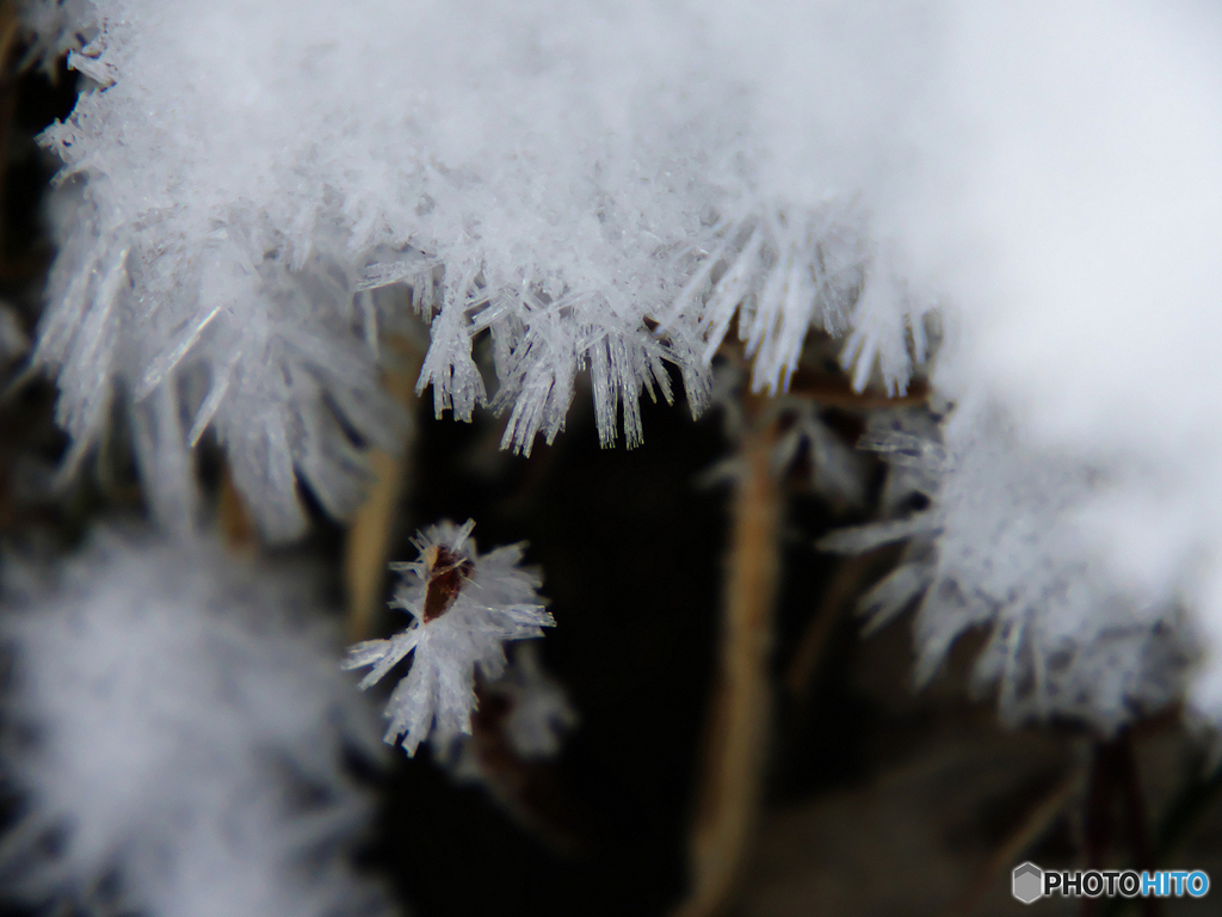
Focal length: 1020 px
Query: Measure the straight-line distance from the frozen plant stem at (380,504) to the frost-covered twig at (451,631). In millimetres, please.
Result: That's roughly 20 mm.
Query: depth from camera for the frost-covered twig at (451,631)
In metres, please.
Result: Close to 0.039 m.
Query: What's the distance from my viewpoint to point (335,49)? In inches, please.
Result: Looks like 1.5 in.
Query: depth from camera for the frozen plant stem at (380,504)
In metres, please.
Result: About 0.057 m from the camera.
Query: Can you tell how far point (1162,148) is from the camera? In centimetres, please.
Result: Close to 3.8 cm.
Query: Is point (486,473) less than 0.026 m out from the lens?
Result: no
